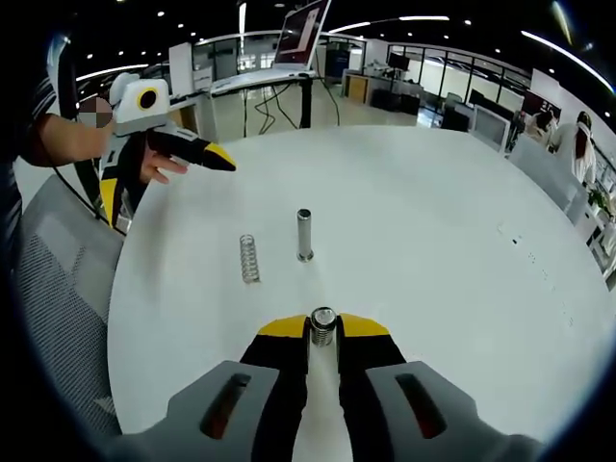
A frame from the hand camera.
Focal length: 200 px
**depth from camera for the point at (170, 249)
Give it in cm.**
~20.3 centimetres

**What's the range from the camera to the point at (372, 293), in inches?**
~7.0 inches

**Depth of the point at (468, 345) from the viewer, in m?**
~0.128 metres

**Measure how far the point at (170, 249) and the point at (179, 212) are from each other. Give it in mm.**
~74 millimetres

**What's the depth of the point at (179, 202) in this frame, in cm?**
~26.9 centimetres

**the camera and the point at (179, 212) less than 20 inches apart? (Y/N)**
Y

